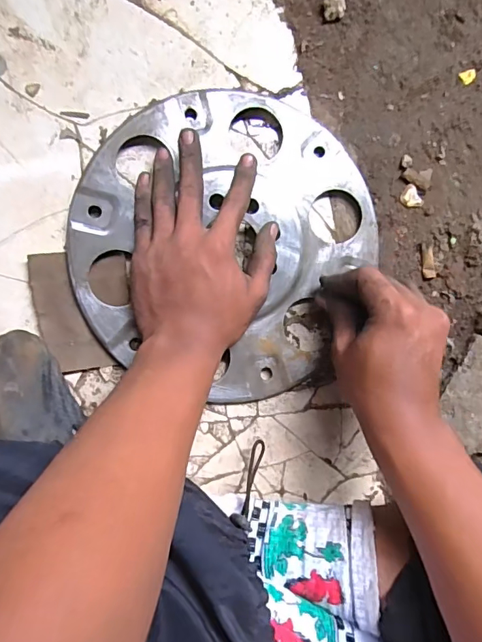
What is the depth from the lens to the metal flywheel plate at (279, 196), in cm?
40.8
